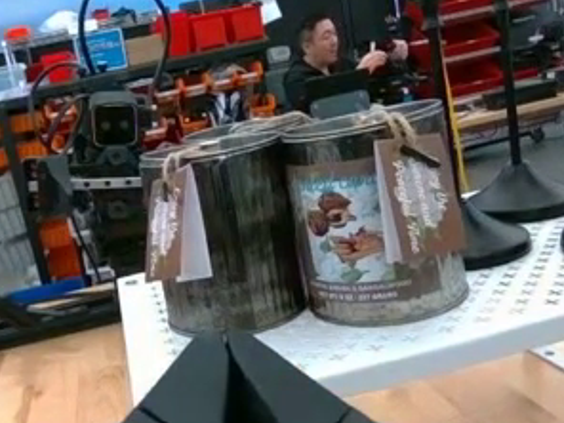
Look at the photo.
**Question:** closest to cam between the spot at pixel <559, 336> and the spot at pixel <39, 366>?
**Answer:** The spot at pixel <559, 336>

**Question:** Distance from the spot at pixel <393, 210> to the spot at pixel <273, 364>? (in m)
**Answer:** 0.184 m

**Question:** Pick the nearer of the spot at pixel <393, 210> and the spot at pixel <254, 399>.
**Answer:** The spot at pixel <254, 399>

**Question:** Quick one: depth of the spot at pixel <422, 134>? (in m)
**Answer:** 0.276 m

